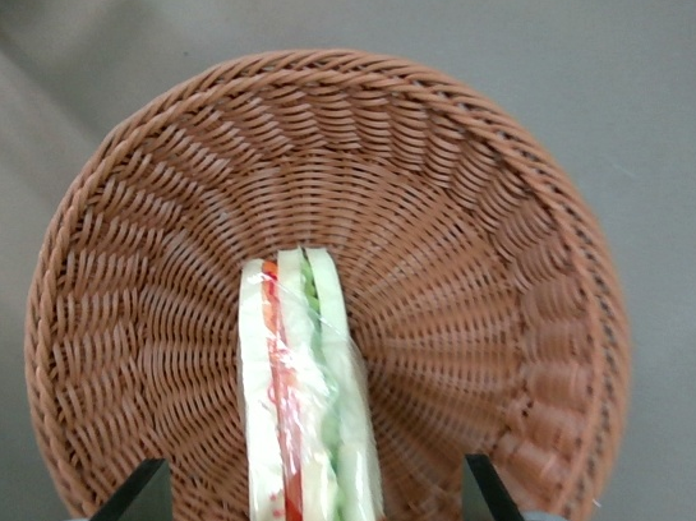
Describe the move, relative to the hand, that would put the fingertips at the basket near (474, 222). Use cm. Right 8 cm, up 7 cm, forward 12 cm.
Along the tool's pointing axis, how far past the tip is the sandwich near (307, 415)? Use cm. 3 cm.
